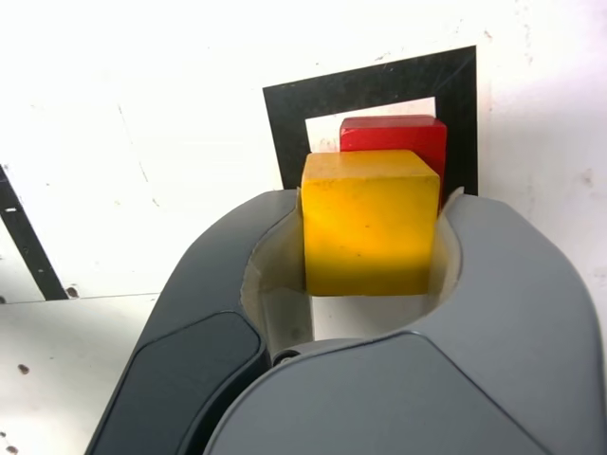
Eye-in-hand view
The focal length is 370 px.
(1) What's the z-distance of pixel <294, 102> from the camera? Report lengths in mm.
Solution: 181 mm
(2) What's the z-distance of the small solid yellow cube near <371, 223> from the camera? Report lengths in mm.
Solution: 104 mm
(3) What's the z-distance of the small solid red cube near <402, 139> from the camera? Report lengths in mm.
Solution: 138 mm
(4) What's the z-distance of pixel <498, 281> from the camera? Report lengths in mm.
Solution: 73 mm
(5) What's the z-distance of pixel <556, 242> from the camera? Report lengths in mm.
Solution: 187 mm
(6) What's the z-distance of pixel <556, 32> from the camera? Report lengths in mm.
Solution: 153 mm
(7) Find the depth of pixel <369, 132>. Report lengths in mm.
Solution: 139 mm
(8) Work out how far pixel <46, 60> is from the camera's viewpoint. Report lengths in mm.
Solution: 192 mm
